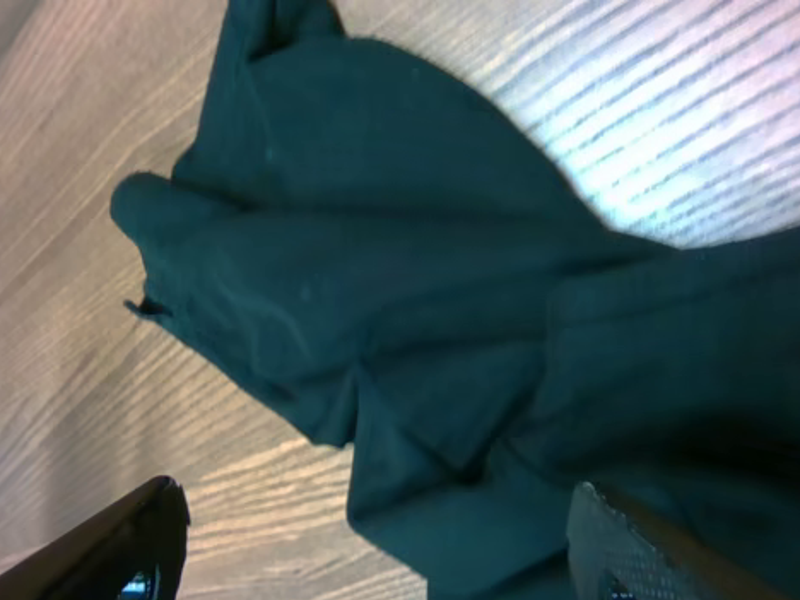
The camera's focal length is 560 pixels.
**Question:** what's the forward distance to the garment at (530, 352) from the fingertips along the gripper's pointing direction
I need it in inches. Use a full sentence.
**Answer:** The approach-axis offset between the TCP and the garment at (530, 352) is 4.9 inches.

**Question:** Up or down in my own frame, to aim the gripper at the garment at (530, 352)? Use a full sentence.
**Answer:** For pointing at the garment at (530, 352), the required vertical shift in the gripper's frame is down.

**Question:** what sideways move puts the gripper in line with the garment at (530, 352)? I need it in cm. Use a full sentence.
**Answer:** I need to move sideways to line up with the garment at (530, 352), and the move is 6.2 centimeters to the right.

